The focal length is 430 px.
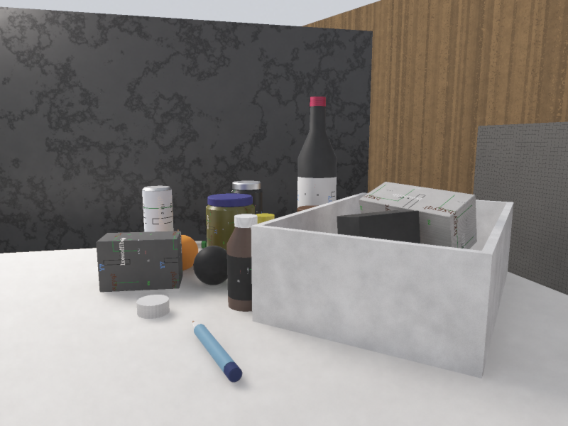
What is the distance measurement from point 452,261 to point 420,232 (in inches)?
5.94

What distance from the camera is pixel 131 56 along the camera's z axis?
107.6 cm

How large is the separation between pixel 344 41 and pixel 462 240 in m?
0.833

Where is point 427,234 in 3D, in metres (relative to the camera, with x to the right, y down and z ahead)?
(0.181, 0.027, 0.547)

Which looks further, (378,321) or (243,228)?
(243,228)

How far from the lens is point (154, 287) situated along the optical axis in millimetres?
646

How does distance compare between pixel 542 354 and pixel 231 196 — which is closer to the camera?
pixel 542 354

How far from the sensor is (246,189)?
0.857m

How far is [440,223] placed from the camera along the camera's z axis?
0.524 meters

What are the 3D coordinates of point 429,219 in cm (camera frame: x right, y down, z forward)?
(17.9, 0.8, 53.4)

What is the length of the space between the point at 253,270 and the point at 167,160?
2.304ft

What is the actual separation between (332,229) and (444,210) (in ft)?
0.705

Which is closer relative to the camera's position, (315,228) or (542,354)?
(542,354)

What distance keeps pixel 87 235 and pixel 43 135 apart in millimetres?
267

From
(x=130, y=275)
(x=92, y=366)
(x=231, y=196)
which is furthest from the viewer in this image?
(x=231, y=196)

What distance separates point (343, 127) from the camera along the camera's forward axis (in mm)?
1240

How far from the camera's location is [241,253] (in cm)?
55.2

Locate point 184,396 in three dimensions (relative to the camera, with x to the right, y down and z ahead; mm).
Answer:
(-86, 160, 378)

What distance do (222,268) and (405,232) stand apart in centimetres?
27.3

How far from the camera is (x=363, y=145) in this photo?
1263mm

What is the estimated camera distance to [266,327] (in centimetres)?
51.7

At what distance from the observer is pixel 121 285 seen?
2.097 feet

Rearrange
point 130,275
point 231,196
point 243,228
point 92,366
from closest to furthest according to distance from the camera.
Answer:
point 92,366 → point 243,228 → point 130,275 → point 231,196
